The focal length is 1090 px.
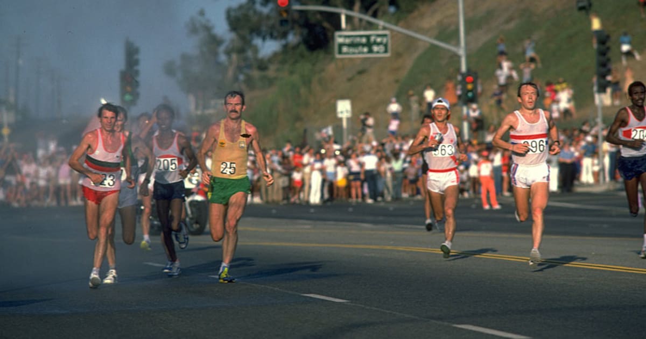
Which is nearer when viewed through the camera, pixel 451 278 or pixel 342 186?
pixel 451 278

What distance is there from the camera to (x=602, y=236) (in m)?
18.1

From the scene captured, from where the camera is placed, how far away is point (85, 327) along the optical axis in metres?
8.73

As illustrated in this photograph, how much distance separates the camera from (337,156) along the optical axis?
1382 inches

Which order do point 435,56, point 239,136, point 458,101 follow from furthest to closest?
point 435,56 > point 458,101 > point 239,136

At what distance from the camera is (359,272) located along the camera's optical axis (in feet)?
41.1

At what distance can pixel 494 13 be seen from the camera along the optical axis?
66.2 metres

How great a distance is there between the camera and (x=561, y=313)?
28.8 feet

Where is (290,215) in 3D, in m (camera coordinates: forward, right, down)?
(28.31, -0.85, 1.20)

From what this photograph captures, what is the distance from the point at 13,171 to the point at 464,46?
16.7 metres

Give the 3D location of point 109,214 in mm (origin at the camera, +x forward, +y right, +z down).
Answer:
(11758, -2312, 486)

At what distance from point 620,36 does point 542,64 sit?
14.3 ft

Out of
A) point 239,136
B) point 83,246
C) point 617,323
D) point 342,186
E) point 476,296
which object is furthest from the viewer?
point 342,186

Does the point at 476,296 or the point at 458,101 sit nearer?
the point at 476,296

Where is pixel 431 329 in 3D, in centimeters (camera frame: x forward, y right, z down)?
(816, 81, 120)

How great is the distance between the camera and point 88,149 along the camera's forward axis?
11852mm

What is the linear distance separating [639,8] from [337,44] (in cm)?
2083

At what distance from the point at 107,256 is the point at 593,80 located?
38.2m

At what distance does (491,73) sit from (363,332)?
162ft

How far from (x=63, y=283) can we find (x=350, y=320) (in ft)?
15.8

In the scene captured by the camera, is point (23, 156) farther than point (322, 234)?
Yes

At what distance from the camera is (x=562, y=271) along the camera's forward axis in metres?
12.0

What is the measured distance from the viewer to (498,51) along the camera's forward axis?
52.5 metres
